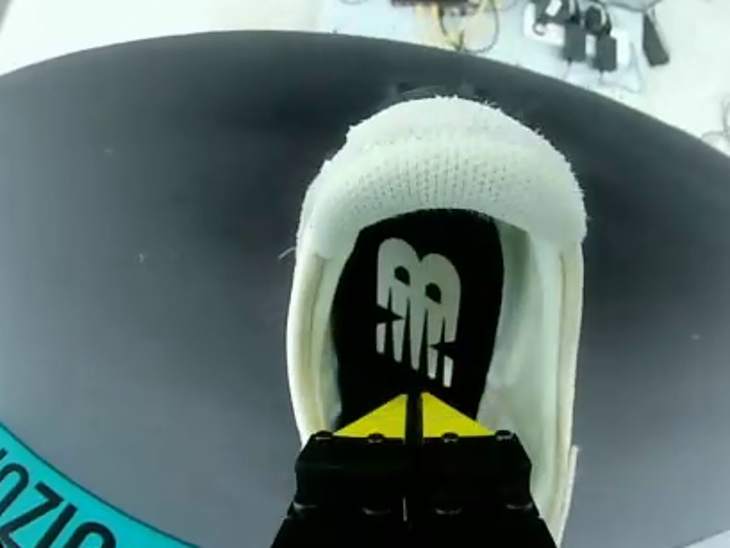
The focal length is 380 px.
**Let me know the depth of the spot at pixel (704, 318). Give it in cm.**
15.8 centimetres

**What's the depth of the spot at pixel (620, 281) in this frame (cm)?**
15.9 centimetres

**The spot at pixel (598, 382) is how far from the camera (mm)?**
175 millimetres

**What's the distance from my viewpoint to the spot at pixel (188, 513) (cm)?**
24.2 centimetres

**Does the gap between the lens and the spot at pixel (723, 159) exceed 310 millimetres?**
nope

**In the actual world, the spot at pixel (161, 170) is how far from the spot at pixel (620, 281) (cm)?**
24.3 centimetres

